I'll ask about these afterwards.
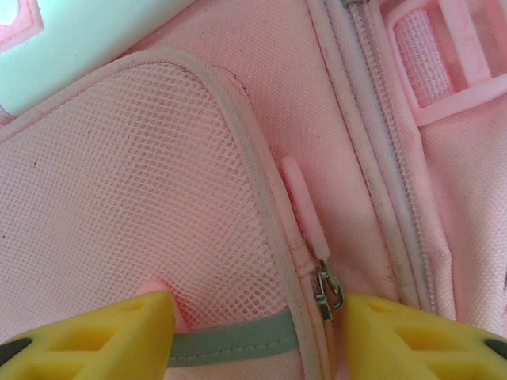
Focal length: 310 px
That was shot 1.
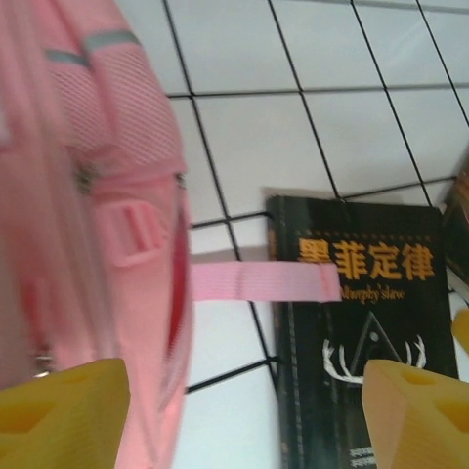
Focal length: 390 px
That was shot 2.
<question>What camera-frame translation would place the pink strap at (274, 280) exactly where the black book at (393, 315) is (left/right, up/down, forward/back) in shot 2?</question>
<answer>9.1 centimetres to the right, 2.9 centimetres down, 2.8 centimetres forward.</answer>
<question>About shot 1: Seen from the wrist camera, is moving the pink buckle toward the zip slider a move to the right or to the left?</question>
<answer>Left.</answer>
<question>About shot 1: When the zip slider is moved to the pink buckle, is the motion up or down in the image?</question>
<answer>Up.</answer>
